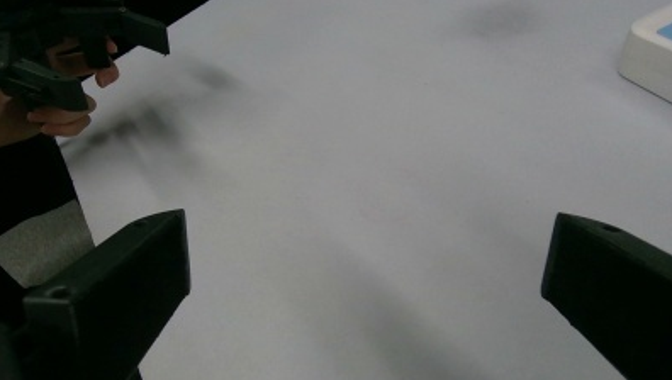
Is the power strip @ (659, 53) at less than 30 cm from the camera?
yes

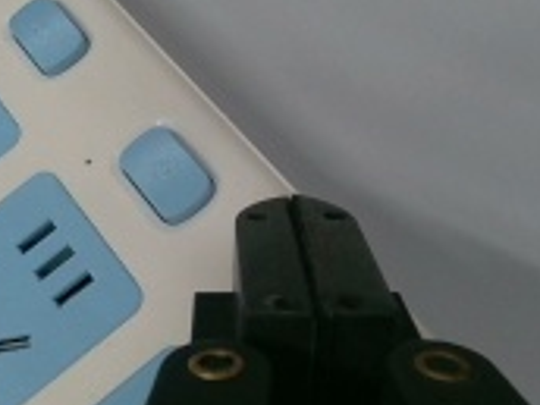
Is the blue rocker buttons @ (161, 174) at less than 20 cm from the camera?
yes

